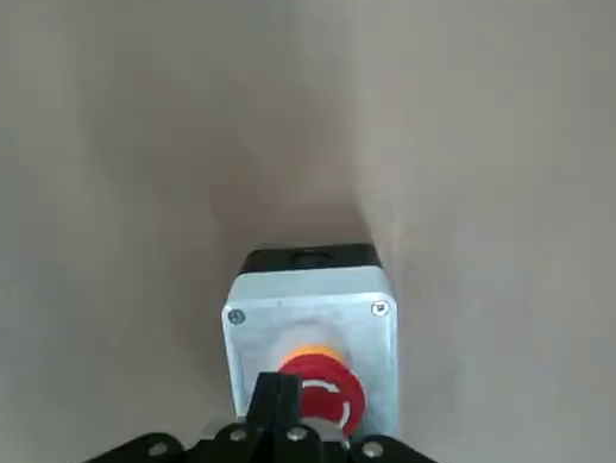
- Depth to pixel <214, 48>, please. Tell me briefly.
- Looking through the camera, pixel <214, 48> is about 8.6 inches away.
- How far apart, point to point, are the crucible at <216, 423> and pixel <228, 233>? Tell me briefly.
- I don't see any crucible in this image.
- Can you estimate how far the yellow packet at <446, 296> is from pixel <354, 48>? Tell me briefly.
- I can't see the yellow packet here.
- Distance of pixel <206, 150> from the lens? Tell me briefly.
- In this image, the depth of pixel <206, 150> is roughly 9.2 inches.
